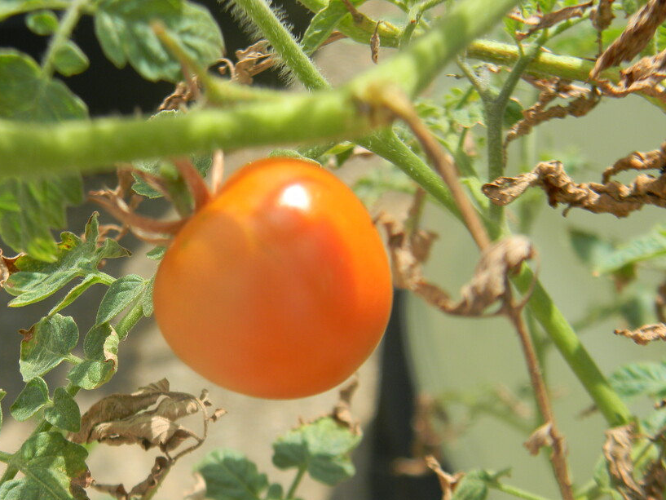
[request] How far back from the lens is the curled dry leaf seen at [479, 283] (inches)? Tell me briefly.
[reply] The curled dry leaf seen at [479, 283] sits 5.7 inches from the camera.
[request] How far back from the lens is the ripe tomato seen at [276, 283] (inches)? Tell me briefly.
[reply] The ripe tomato seen at [276, 283] sits 6.0 inches from the camera.
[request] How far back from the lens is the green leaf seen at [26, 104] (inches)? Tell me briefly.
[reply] The green leaf seen at [26, 104] sits 6.1 inches from the camera.
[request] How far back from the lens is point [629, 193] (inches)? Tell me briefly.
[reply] Point [629, 193] sits 7.5 inches from the camera.
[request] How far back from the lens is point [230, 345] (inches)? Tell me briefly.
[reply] Point [230, 345] sits 6.1 inches from the camera.
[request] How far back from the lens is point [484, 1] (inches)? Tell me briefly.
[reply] Point [484, 1] sits 6.0 inches from the camera.
